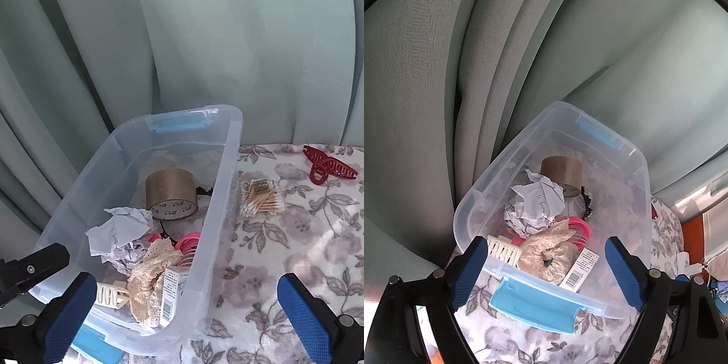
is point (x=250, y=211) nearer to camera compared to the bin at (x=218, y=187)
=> Nope
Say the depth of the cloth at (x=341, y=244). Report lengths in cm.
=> That's 25.7 cm.
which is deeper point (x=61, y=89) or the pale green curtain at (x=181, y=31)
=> Point (x=61, y=89) is deeper.
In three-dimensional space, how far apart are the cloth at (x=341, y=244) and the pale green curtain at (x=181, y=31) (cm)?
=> Around 41.6 cm.
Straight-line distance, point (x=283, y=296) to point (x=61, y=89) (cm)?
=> I get 45.0 cm.
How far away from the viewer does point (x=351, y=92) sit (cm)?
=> Close to 28.3 cm.
